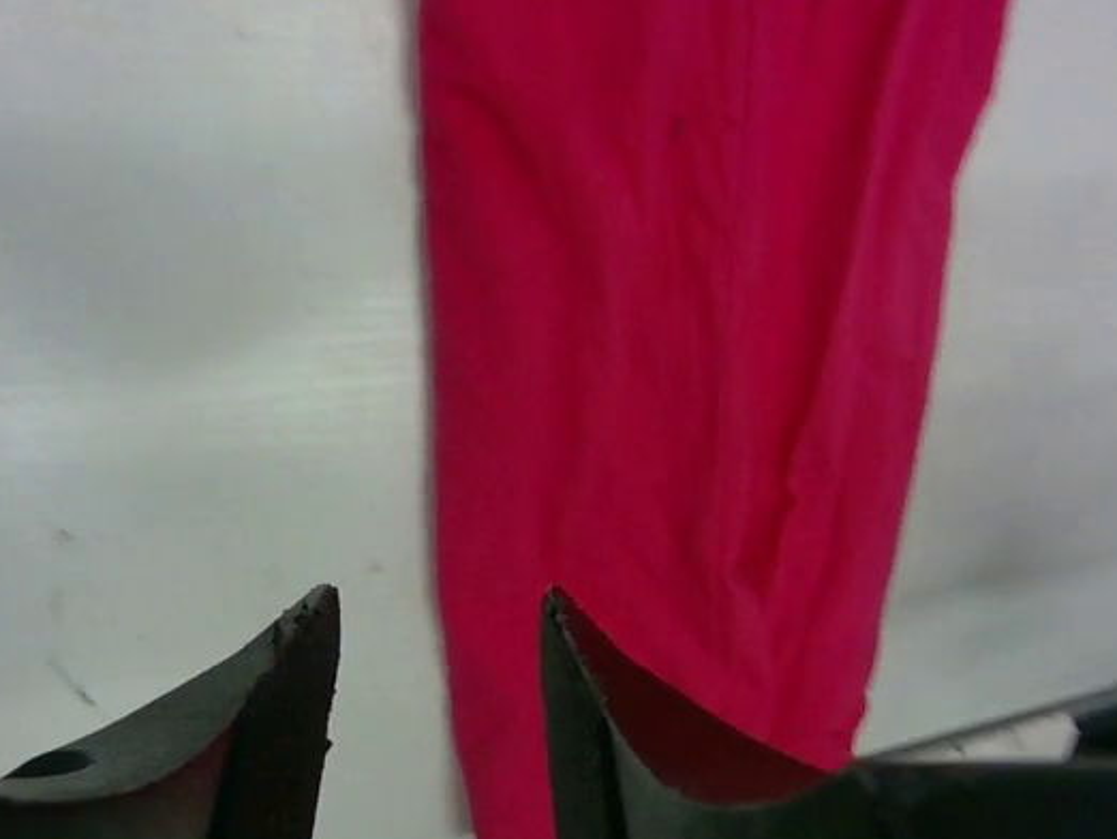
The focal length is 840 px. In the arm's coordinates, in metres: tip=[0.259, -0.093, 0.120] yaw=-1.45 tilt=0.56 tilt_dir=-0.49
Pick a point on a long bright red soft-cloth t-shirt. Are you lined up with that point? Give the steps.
Long bright red soft-cloth t-shirt: at (677, 367)
Where the gripper would land: (312, 447)
Gap right in the picture ≈ 0.113 m
Gap up in the picture ≈ 0.019 m
Picture right, in the arm's axes = (cos(yaw), sin(yaw)) = (cos(-1.45), sin(-1.45)) = (0.121, -0.993)
Picture up, in the arm's axes = (-sin(yaw), cos(yaw)) = (0.993, 0.121)
Move = gap right × picture right + gap up × picture up = 0.113 × (0.121, -0.993) + 0.019 × (0.993, 0.121) = (0.033, -0.110) m
New position = tip + move = (0.259, -0.093) + (0.033, -0.110) = (0.292, -0.203) m
Distance to move = √(0.033² + (-0.110)²) = 0.115 m
Lined up (within 0.02 m)? 0.115 ≥ 0.02, so no
